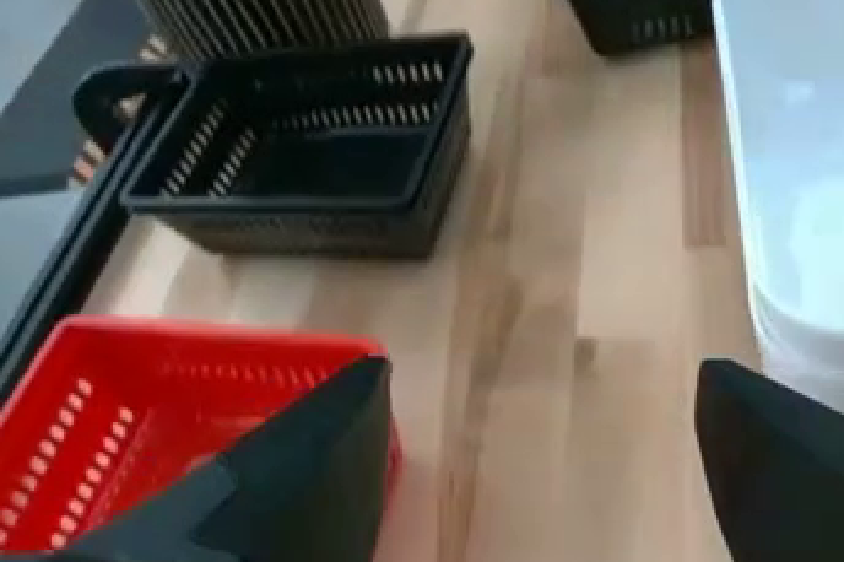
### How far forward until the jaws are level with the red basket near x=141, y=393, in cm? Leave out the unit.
21.1

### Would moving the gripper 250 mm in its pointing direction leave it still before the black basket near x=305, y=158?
yes

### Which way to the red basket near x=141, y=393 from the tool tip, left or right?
left

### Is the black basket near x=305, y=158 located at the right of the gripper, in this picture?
no

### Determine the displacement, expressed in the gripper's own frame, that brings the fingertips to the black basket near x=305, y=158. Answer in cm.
left by 10.6; down by 4.7; forward by 34.1

